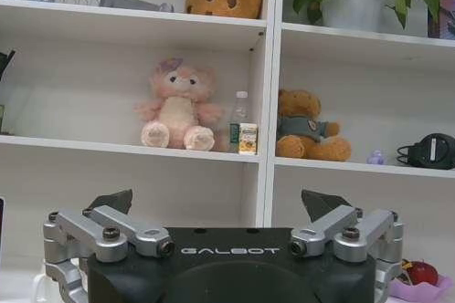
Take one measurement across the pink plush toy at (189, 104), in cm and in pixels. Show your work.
Physical span ≈ 20.0 cm
Opposite edges: (150, 101), (221, 107)
Span in the image = √((221 - 150)² + (107 - 101)²) = 71 px
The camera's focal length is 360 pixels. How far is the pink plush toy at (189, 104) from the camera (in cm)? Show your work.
Distance = focal length · physical span / span in the image = 360 · 20.0 / 71 = 101.4 cm
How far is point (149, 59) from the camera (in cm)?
112.8
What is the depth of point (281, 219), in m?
1.09
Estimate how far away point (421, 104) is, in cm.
116.1
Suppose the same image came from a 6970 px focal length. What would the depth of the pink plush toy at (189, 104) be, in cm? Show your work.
Distance = focal length · physical span / span in the image = 6970 · 20.0 / 71 = 1963.4 cm
